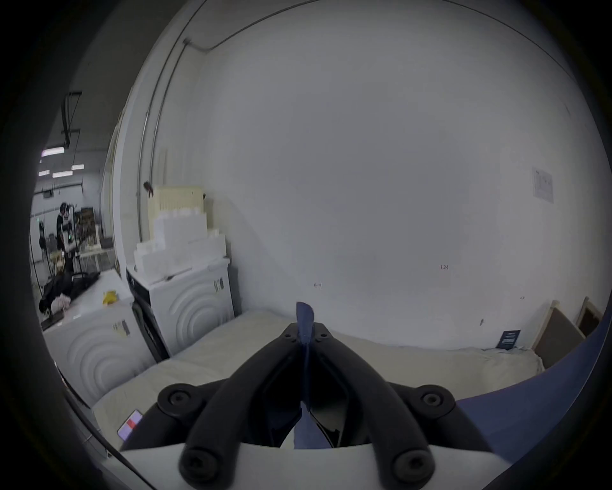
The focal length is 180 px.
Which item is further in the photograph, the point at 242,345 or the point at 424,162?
the point at 242,345

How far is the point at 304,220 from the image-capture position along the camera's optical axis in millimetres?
951

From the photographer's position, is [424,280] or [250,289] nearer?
[424,280]

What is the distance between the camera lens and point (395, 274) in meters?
0.797

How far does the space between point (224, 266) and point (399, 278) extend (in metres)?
1.025

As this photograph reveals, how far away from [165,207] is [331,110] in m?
1.086

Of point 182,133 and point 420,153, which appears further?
point 182,133

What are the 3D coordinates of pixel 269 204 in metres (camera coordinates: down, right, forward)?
(-0.241, -0.215, 1.027)

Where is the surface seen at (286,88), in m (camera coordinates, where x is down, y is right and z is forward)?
(-0.963, -0.121, 0.827)

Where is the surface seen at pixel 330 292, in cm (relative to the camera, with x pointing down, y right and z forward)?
(25.6, 13.2, 96.2)

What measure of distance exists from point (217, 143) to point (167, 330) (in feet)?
4.275

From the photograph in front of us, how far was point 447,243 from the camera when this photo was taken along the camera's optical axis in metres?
0.665

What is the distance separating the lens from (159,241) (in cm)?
73.8

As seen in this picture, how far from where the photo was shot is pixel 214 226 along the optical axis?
129.4 cm

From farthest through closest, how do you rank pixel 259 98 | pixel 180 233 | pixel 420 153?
pixel 259 98
pixel 180 233
pixel 420 153

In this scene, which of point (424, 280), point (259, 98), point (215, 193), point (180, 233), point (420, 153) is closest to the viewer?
point (420, 153)

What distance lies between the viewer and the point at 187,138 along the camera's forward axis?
1309mm

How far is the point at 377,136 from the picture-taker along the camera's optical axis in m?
0.707

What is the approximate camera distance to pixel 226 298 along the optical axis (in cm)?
110.8

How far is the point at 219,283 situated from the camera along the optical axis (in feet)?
3.449

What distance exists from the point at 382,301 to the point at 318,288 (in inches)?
14.14

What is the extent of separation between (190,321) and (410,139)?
1.472m

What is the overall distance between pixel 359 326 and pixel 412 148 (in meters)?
0.951
